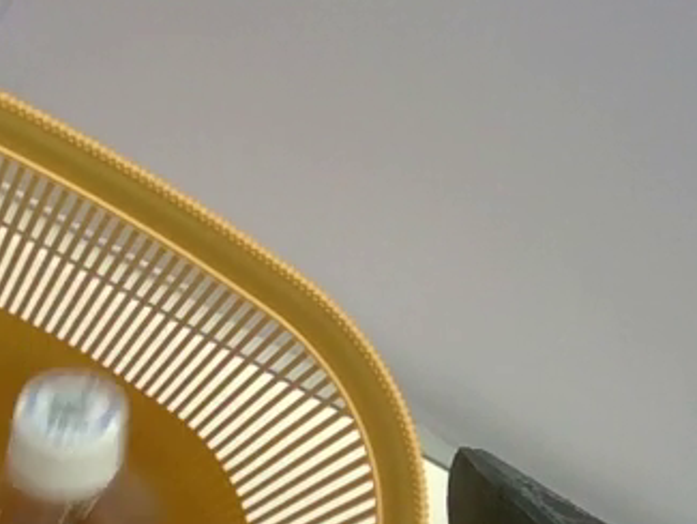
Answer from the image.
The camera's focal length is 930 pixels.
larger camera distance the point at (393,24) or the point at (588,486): the point at (588,486)
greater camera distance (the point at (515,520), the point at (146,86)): the point at (146,86)
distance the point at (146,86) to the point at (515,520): 0.481 meters
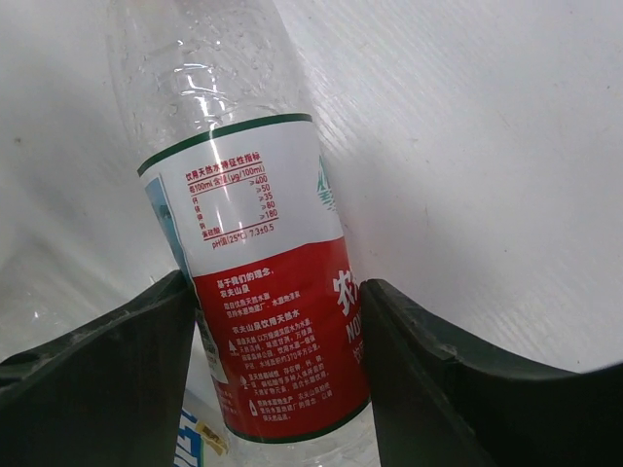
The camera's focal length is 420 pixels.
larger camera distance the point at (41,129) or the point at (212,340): the point at (41,129)
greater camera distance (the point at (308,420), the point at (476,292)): the point at (476,292)
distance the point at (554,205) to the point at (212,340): 0.144 meters
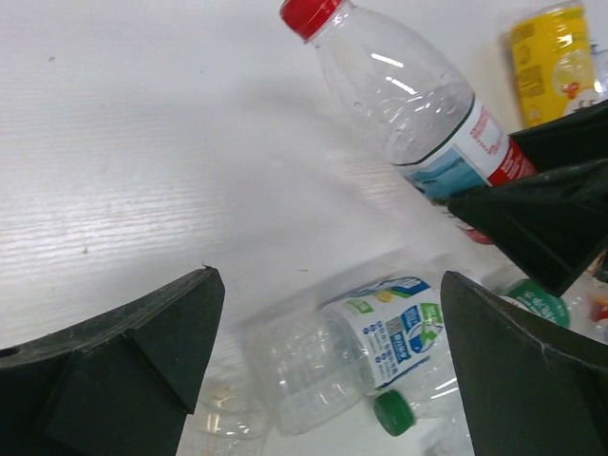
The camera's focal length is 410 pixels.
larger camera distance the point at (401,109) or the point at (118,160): the point at (118,160)
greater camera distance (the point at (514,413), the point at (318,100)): the point at (318,100)
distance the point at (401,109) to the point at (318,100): 0.146 meters
